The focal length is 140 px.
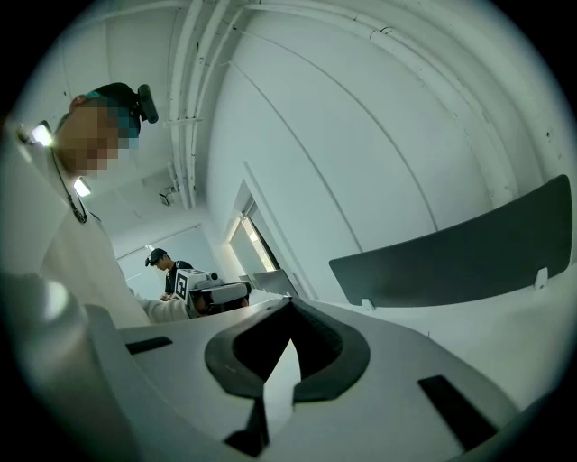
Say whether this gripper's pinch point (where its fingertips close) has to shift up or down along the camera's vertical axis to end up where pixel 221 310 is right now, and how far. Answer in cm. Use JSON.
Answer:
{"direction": "down", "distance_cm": 13.0}

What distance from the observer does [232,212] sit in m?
1.564

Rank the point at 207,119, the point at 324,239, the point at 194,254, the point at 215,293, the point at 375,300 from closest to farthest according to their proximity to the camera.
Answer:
the point at 215,293, the point at 375,300, the point at 324,239, the point at 207,119, the point at 194,254

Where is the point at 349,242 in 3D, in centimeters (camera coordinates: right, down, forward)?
(26.7, 5.5, 58.3)

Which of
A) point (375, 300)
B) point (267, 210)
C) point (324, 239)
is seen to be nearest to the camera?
point (375, 300)

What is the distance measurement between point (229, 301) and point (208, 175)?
2.281 metres

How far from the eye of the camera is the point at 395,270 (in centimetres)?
34.9

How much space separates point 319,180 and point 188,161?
6.530 ft

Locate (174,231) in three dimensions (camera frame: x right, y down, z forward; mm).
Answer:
(-2382, 28, 2326)

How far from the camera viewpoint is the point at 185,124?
41.20 inches

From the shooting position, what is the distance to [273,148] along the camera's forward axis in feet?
2.349

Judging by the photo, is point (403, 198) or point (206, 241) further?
point (206, 241)

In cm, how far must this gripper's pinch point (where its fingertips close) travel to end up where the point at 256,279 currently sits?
151.5

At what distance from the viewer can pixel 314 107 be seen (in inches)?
18.06

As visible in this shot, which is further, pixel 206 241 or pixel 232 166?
pixel 206 241

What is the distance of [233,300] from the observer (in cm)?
24.3

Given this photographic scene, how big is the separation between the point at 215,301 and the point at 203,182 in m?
2.914

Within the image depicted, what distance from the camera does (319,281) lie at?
0.829m

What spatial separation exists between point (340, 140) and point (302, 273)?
0.802 metres

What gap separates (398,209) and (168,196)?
3.398 metres

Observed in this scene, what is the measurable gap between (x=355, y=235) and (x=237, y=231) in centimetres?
188.4

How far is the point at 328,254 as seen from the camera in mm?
700

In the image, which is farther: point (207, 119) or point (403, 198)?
point (207, 119)

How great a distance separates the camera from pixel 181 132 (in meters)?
1.190

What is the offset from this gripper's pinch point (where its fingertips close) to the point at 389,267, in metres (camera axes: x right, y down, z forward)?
(0.317, 0.063, 0.254)

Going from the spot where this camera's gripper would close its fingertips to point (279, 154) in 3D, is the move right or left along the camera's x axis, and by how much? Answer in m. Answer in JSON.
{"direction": "left", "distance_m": 0.048}

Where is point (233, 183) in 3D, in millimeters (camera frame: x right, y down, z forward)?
(-568, -465, 1269)
